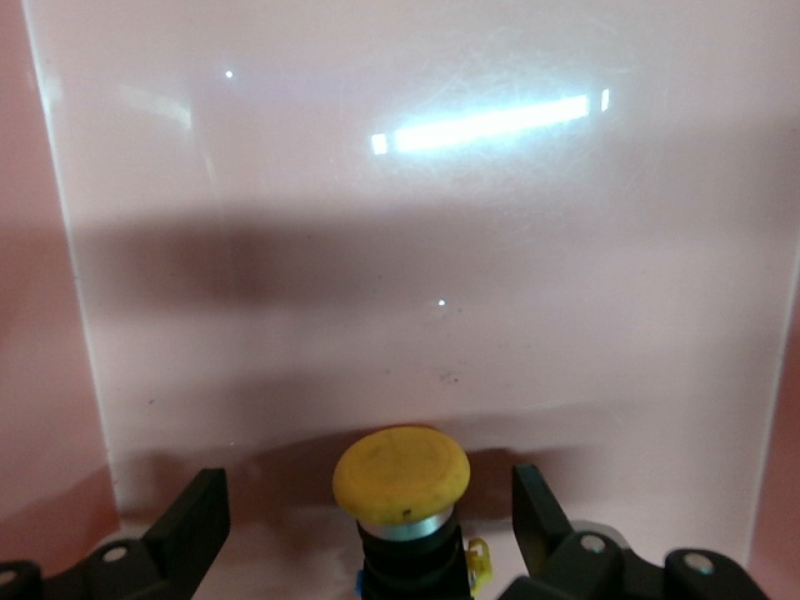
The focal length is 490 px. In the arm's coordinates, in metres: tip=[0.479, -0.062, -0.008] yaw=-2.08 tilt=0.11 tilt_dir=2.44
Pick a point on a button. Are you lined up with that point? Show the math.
Button: pixel (403, 483)
Going straight down, the gripper lands at: (370, 478)
Error right in the picture ≈ 0.012 m
Error up in the picture ≈ 0.018 m
Picture right, in the arm's axes = (cos(yaw), sin(yaw)) = (cos(-2.08), sin(-2.08)) = (-0.487, -0.873)
Picture up, in the arm's axes = (-sin(yaw), cos(yaw)) = (0.873, -0.487)
Move = error right × picture right + error up × picture up = 0.012 × (-0.487, -0.873) + 0.018 × (0.873, -0.487) = (0.010, -0.019) m
Target = tip + move = (0.479, -0.062) + (0.010, -0.019) = (0.489, -0.081) m
Length of the move = √(0.010² + (-0.019)²) = 0.021 m
Lined up (within 0.02 m)? 0.021 ≥ 0.02, so no
